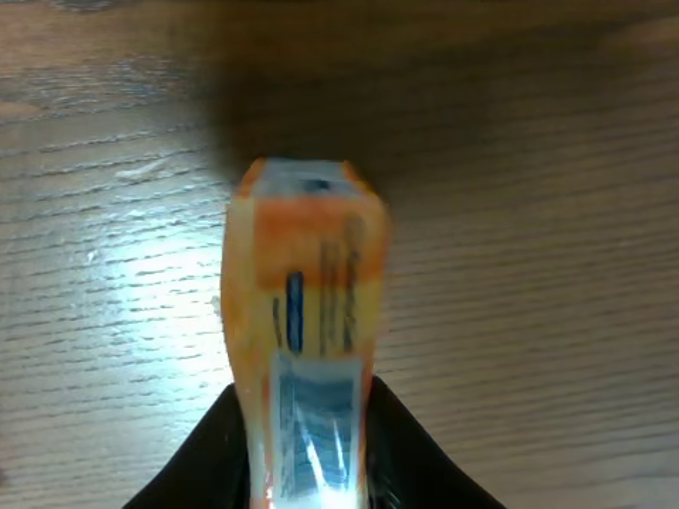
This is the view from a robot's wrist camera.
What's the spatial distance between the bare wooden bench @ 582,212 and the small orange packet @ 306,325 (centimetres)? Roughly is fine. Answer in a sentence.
The small orange packet @ 306,325 lies at a distance from the bare wooden bench @ 582,212 of about 10 cm.
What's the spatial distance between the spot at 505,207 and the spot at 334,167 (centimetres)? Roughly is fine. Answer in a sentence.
The spot at 334,167 lies at a distance from the spot at 505,207 of about 5 cm.
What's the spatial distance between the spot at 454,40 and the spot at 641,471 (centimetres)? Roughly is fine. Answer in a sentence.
The spot at 641,471 lies at a distance from the spot at 454,40 of about 18 cm.
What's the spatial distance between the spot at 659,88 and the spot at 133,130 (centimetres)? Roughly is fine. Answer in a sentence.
The spot at 133,130 lies at a distance from the spot at 659,88 of about 13 cm.
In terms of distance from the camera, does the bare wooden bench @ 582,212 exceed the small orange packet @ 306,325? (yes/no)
yes
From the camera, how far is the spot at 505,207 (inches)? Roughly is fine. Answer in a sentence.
From where the picture was taken, the spot at 505,207 is about 5 in away.
